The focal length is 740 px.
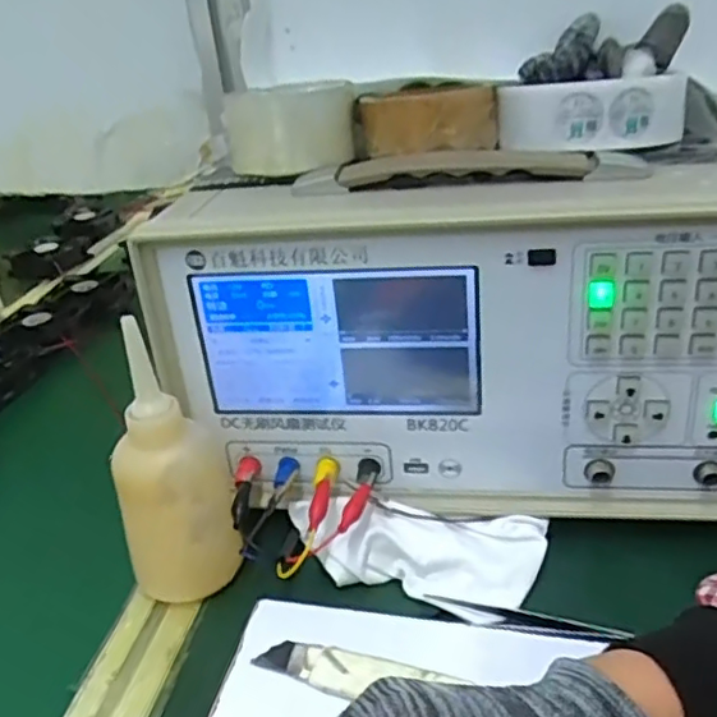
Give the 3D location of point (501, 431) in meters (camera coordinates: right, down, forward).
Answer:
(0.082, 0.042, 0.422)

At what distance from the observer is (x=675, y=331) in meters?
0.374

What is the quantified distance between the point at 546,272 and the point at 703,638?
18.0 cm

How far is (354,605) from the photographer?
389mm

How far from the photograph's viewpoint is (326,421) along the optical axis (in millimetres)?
439

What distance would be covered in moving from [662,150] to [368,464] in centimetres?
24.6

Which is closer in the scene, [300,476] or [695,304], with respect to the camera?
[695,304]

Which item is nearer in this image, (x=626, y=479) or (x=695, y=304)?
(x=695, y=304)

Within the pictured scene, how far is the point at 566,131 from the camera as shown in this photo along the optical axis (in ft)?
1.363

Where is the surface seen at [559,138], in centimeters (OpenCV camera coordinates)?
(11.3, -12.4, 41.8)

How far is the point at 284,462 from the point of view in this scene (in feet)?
1.488

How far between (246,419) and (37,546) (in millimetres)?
285

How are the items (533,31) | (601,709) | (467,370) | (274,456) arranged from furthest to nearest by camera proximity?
(533,31)
(274,456)
(467,370)
(601,709)

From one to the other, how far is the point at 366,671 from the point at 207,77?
405mm

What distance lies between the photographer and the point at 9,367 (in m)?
0.685

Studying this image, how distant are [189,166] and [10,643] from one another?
399mm

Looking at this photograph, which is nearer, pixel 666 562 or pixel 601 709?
pixel 601 709

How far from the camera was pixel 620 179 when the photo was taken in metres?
0.389

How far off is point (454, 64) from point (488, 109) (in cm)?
19.9

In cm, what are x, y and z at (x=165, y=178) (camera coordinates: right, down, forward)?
(-15.4, -14.4, 59.2)

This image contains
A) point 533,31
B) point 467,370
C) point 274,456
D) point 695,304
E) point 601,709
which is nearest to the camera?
point 601,709

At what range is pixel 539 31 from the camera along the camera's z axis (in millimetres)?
526

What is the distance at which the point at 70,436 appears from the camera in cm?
65.2
